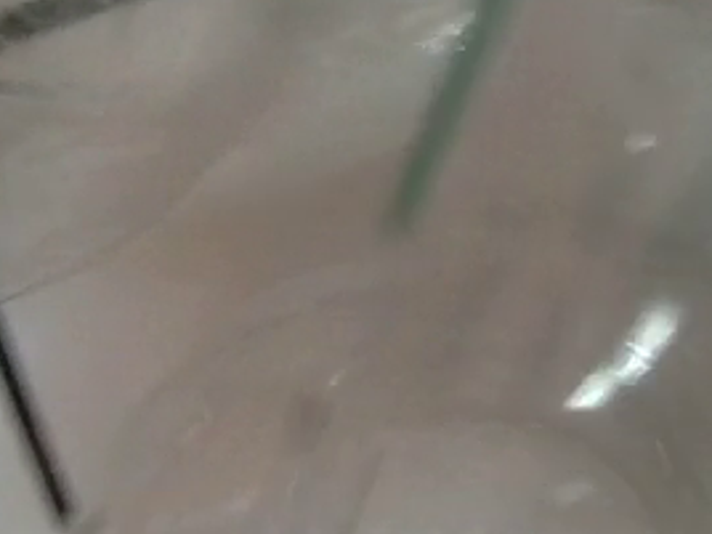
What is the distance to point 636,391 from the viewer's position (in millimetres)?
101

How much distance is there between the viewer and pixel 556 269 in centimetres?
10.0

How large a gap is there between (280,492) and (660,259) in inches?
1.99

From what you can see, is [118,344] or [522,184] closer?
[522,184]

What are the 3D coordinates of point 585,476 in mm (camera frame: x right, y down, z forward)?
(23, 21, 106)

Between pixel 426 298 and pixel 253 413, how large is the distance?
0.084ft

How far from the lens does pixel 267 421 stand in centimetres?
11.8

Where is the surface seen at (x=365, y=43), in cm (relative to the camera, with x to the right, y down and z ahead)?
(0.1, -2.1, 9.9)

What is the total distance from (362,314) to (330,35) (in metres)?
0.029

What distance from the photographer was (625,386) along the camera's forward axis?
101 millimetres

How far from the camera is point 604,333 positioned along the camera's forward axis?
10.0 centimetres

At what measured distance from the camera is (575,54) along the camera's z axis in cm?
9.3

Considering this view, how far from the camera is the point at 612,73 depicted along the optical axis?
0.092 metres

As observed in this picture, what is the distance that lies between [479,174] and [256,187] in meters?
0.024

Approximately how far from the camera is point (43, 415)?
13.0 centimetres

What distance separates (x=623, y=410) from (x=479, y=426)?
0.58 inches

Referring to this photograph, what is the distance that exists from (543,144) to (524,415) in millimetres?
28

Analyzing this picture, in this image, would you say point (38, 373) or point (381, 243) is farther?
point (38, 373)

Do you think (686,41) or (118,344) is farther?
(118,344)

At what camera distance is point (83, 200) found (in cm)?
11.7

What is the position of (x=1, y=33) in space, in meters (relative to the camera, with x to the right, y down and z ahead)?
(-0.038, -0.025, 0.112)
